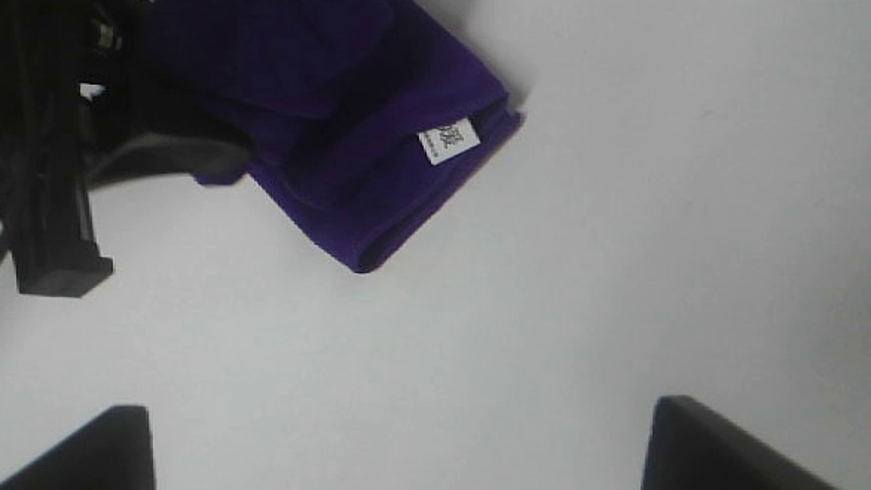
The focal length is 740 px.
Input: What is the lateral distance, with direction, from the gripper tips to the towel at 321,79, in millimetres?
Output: left by 26 millimetres
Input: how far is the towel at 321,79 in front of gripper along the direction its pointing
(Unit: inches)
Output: 8.5 inches
